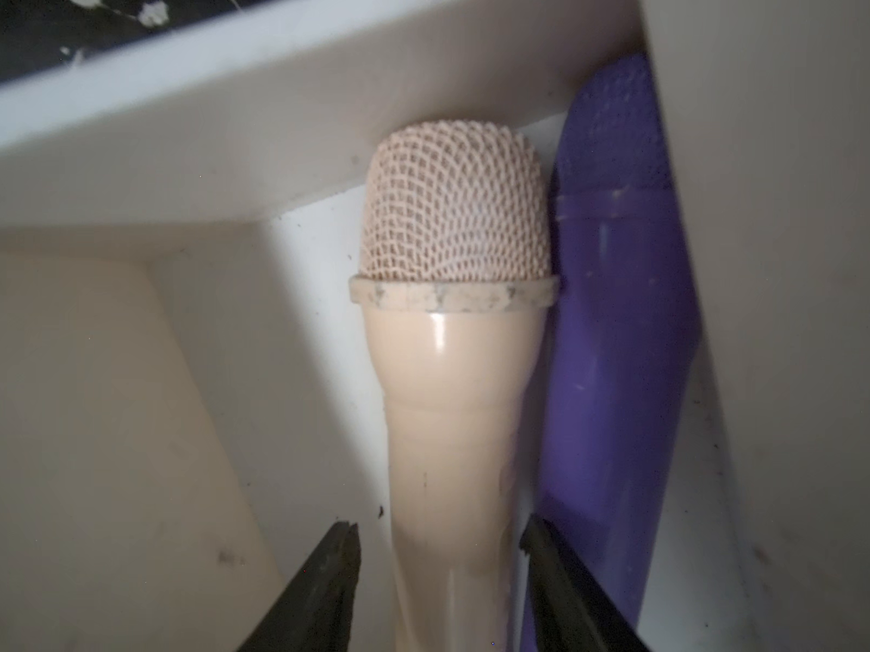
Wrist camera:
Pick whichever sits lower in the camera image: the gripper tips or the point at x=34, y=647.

The point at x=34, y=647

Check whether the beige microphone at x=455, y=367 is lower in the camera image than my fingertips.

No

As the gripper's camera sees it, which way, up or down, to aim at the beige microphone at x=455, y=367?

Up

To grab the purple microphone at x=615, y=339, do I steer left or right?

Right

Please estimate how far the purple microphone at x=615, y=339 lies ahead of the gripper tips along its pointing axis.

Roughly 1 cm

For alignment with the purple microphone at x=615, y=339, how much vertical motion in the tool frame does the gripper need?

Up: 5 cm

